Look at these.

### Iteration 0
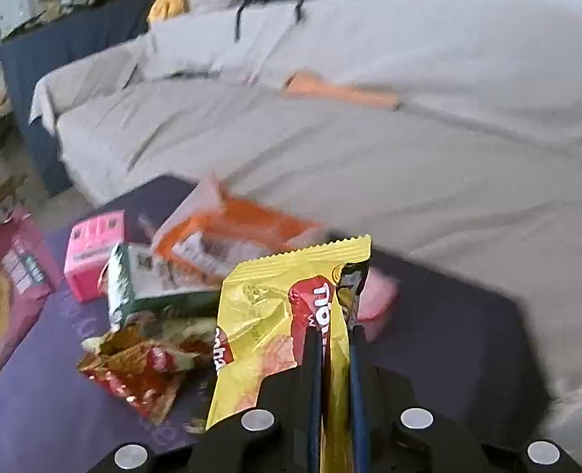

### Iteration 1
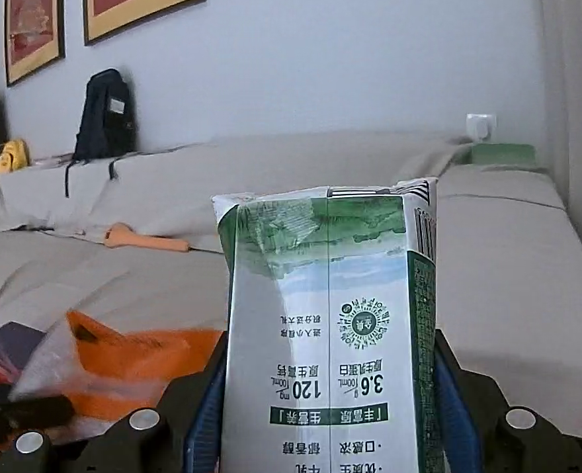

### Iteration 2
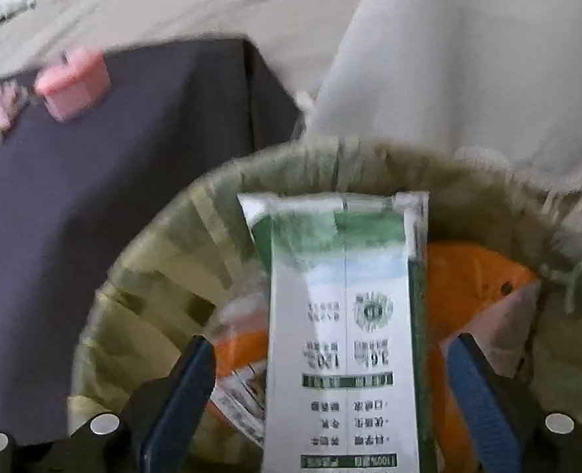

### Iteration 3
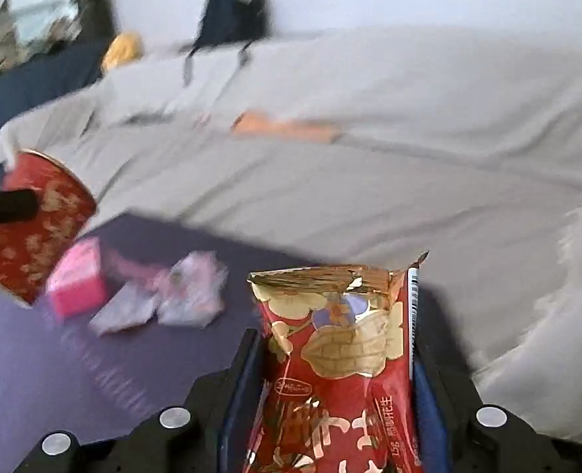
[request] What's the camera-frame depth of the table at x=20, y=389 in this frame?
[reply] 14.1 inches
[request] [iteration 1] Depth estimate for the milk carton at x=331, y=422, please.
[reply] 3.6 inches
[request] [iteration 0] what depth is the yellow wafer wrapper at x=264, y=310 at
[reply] 5.6 inches
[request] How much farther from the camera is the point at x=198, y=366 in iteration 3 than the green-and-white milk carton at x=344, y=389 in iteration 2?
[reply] 10.0 inches
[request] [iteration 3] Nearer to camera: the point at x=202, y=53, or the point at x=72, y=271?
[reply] the point at x=72, y=271
